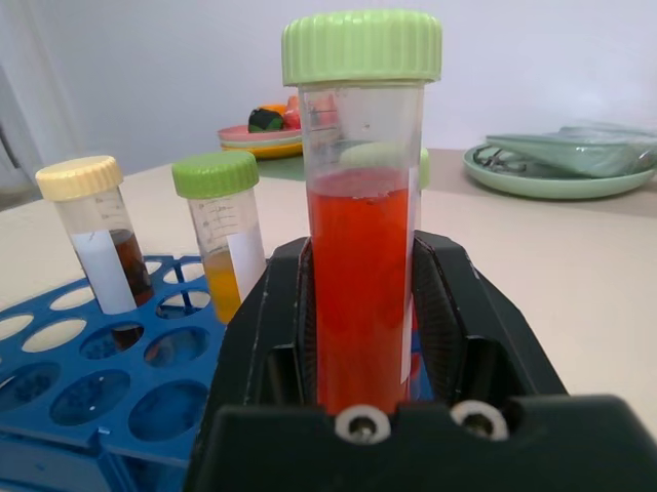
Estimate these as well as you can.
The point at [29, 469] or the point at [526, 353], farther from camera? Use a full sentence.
Of the point at [29, 469] and the point at [526, 353], the more distant from the viewpoint is the point at [29, 469].

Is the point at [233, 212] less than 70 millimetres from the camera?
no

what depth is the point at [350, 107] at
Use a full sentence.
The photo places the point at [350, 107] at a depth of 77 millimetres.

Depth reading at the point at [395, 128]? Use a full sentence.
The range from the camera to the point at [395, 128] is 80 millimetres.

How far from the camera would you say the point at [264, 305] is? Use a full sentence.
From the look of it, the point at [264, 305] is 72 millimetres from the camera.

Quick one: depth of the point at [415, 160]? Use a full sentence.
The point at [415, 160] appears at a camera distance of 86 millimetres.

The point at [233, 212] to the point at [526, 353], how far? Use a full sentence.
Between the point at [233, 212] and the point at [526, 353], the distance is 124 millimetres.

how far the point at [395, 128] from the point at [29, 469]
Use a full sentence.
A straight line from the point at [395, 128] to the point at [29, 469] would be 172 millimetres long.

